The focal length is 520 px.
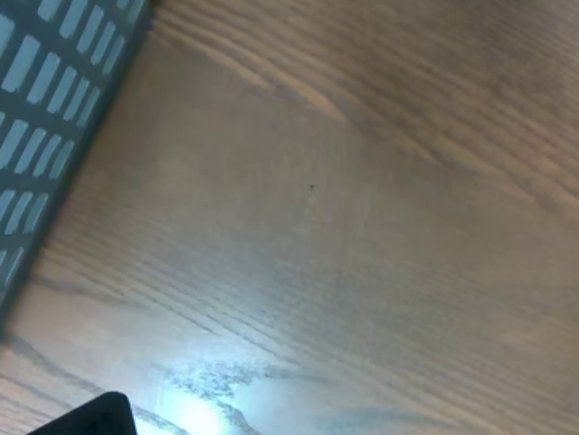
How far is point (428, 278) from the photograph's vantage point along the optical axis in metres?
0.385

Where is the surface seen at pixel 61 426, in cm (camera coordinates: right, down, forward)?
(-3.5, 3.3, 8.6)

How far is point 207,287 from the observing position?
0.396 m

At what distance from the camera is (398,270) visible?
38.7cm

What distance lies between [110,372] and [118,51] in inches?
8.77

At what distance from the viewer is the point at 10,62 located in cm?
25.4

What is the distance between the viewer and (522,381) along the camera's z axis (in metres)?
0.375

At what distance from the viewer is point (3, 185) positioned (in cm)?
29.9

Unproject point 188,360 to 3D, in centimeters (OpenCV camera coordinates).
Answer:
(-7.3, 10.6, 39.3)

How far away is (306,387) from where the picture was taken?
386 millimetres

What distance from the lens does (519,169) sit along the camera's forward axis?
385mm

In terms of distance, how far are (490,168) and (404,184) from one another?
0.069m

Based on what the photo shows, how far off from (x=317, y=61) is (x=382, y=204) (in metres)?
0.120

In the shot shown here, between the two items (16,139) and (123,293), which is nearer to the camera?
(16,139)

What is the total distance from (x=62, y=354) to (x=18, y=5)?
9.86 inches

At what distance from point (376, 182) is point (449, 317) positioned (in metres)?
0.118

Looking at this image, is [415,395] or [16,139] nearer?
[16,139]

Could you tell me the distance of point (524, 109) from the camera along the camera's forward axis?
388mm

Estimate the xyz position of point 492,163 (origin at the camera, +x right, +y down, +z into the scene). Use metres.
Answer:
(0.158, -0.043, 0.387)

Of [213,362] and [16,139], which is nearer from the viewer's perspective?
[16,139]

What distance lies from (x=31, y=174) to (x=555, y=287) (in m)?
0.367
